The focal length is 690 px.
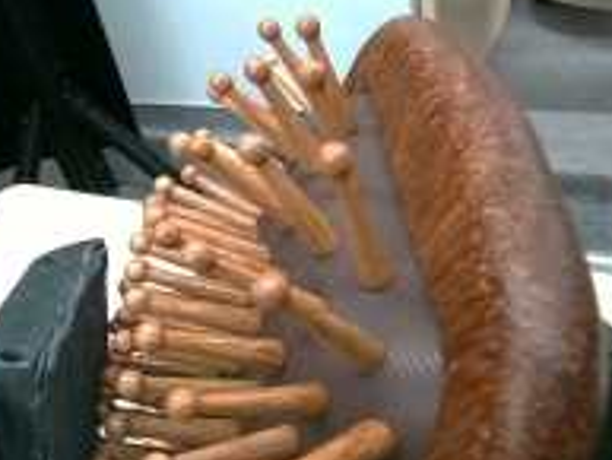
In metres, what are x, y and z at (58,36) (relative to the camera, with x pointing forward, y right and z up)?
(1.393, -0.516, 0.404)

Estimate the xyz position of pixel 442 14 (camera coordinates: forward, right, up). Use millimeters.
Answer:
(1371, 254, 411)

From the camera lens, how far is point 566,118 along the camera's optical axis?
1.510 m

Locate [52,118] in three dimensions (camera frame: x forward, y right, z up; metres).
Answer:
(1.441, -0.549, 0.241)

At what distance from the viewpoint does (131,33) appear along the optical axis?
5.397 ft

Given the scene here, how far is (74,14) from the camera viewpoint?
1348 mm

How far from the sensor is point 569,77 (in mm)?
1619

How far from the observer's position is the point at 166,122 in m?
1.788

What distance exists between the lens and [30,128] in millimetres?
1461

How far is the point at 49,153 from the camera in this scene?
1.518 metres

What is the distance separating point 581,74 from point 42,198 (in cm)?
139.2

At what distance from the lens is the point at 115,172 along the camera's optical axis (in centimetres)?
163.6

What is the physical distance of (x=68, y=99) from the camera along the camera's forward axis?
143.6 cm
